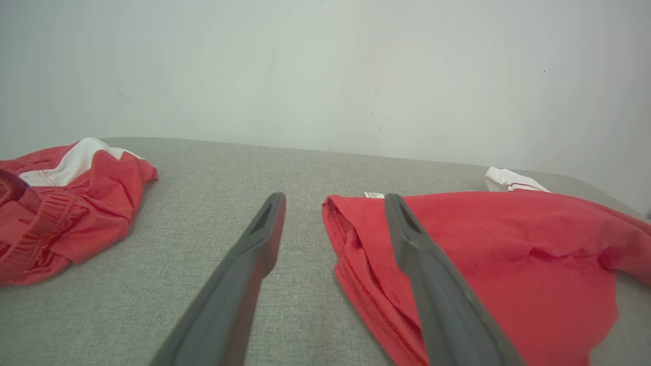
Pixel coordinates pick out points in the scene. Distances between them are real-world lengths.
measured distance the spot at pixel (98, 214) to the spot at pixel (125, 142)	28 cm
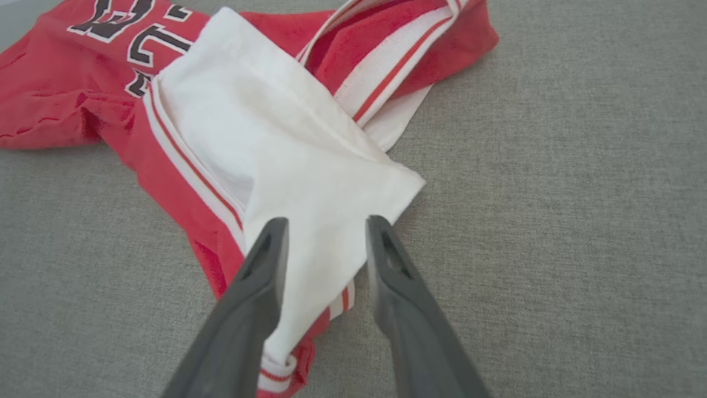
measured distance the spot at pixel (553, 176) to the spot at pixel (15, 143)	33 cm
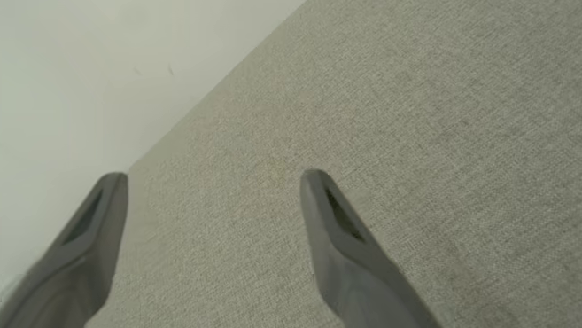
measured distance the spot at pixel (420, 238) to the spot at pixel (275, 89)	19 cm
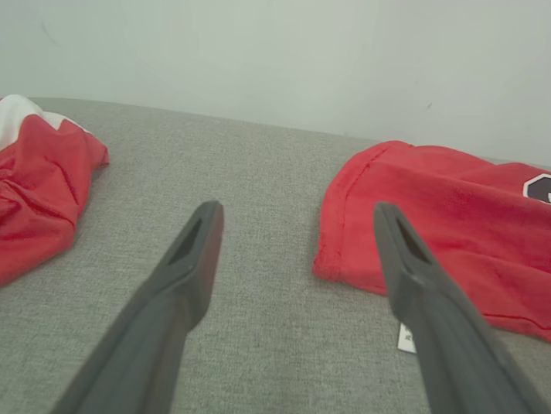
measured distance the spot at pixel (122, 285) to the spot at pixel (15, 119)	15 cm
